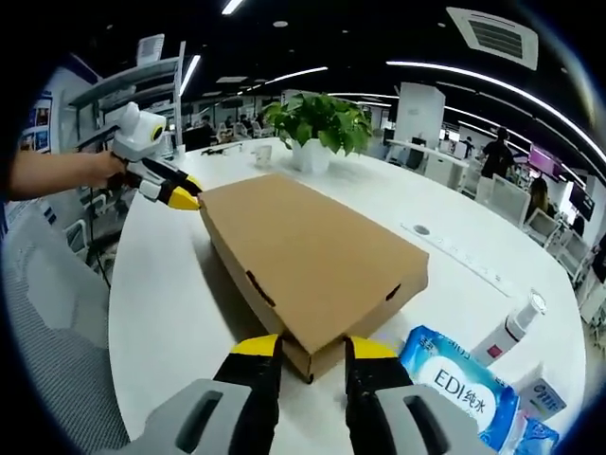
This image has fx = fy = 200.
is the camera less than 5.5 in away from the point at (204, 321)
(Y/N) N.
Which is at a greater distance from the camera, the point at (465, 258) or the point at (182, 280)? point at (465, 258)
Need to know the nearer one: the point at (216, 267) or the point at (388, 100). point at (216, 267)
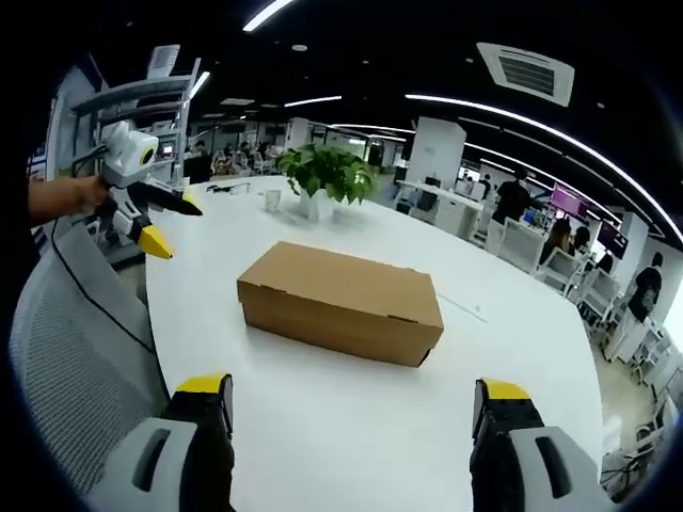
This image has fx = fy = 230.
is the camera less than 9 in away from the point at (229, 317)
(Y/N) N.
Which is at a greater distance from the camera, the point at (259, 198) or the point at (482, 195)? point at (482, 195)
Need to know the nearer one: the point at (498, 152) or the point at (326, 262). point at (326, 262)
